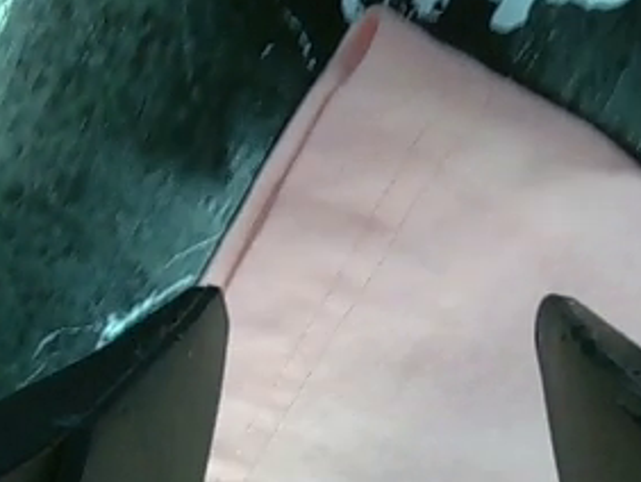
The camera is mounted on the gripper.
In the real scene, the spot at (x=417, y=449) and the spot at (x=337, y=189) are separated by 0.071 metres, point to point.
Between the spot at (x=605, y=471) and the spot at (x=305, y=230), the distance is 0.085 metres.
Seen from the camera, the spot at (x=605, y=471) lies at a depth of 0.106 metres.
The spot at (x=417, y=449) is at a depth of 0.207 metres.
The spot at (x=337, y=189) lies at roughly 0.171 metres from the camera.
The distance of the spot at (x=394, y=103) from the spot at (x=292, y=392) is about 0.071 metres.
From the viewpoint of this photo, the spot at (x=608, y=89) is 0.165 metres away.
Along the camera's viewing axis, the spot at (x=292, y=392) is 0.197 metres out.
